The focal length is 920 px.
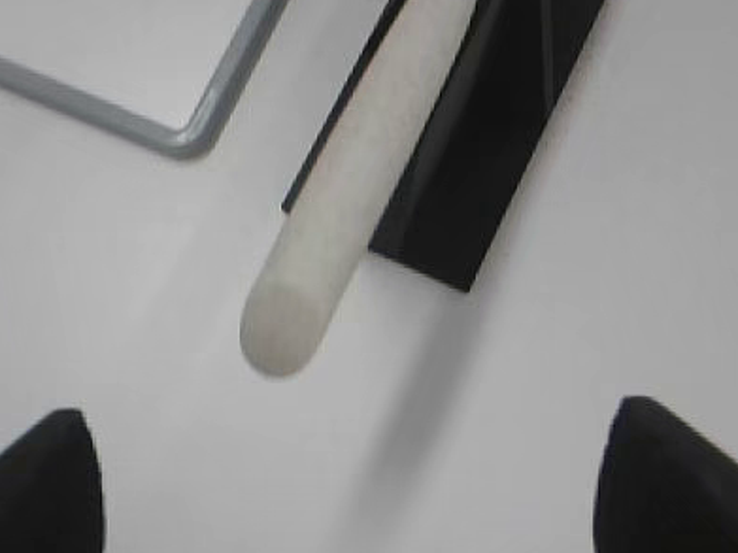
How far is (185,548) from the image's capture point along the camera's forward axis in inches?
12.72

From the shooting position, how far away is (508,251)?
350 mm

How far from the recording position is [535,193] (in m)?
0.35

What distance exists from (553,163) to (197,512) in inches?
7.32

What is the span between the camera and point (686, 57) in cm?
36.9

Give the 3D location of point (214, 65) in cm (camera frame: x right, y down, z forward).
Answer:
(-6.0, -8.1, 35.8)

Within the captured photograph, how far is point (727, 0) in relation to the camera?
1.230 feet

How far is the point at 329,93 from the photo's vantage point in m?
0.36

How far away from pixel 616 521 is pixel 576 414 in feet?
0.74

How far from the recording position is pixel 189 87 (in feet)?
1.17

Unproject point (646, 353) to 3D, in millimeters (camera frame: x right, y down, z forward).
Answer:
(102, 28, 342)

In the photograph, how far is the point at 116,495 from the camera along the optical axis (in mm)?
327

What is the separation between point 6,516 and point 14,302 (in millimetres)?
269

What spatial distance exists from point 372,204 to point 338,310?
14.1cm

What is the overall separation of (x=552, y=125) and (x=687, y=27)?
0.07m

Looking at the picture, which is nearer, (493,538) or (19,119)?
(493,538)

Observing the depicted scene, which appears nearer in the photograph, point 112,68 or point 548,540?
point 548,540

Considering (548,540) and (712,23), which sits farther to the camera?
(712,23)

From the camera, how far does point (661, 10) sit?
0.37 metres

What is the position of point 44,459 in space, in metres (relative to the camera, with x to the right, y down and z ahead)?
(-0.035, 0.020, 0.101)

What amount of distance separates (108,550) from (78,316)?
0.277 ft
